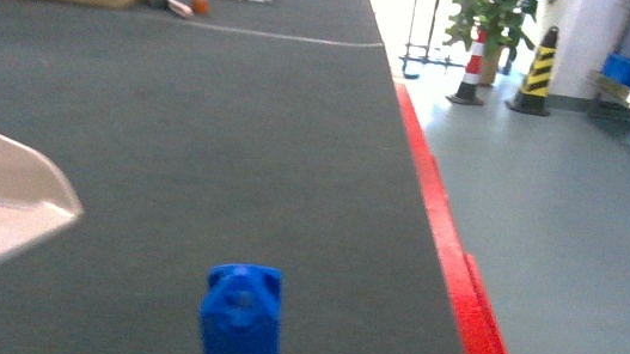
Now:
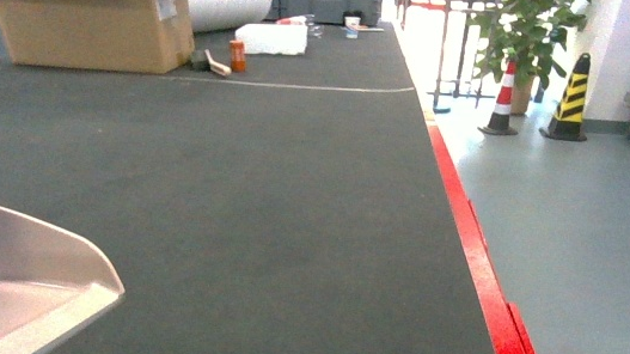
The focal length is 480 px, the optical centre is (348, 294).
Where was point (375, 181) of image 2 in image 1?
[340, 132]
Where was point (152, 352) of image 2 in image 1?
[101, 286]
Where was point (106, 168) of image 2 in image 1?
[53, 101]
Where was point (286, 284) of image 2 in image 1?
[244, 226]
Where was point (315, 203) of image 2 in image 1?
[276, 150]
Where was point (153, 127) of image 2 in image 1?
[105, 63]
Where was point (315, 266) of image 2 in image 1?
[274, 210]
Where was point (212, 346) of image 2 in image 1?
[165, 282]
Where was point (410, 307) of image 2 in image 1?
[369, 254]
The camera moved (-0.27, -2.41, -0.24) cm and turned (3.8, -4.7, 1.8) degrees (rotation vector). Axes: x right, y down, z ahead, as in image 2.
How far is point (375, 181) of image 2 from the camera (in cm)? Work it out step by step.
Match in image 1: (340, 132)
Lens distortion: small
With the camera's turn undone = (340, 132) rotated by (-3.8, 4.7, -1.8) degrees = (375, 166)
Parallax in y = 166 - 181 = -15 px
Pixels from centre = 166 - 294 = -128 px
Depth = (focal length * move down - pixels from centre * move ahead) / parallax = (480 * (-2.41) - (-128) * (-0.24)) / (-15) = (-1156.8 - 30.72) / (-15) = -1187.52 / (-15) = 79.2 cm
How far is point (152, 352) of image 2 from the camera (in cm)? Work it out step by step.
Match in image 1: (101, 286)
Lens distortion: small
With the camera's turn undone = (101, 286) rotated by (-3.8, 4.7, -1.8) degrees = (149, 324)
Parallax in y = 324 - 352 = -28 px
Pixels from centre = 324 - 294 = 30 px
Depth = (focal length * move down - pixels from centre * move ahead) / parallax = (480 * (-2.41) - 30 * (-0.24)) / (-28) = (-1156.8 - (-7.2)) / (-28) = -1149.6 / (-28) = 41.1 cm
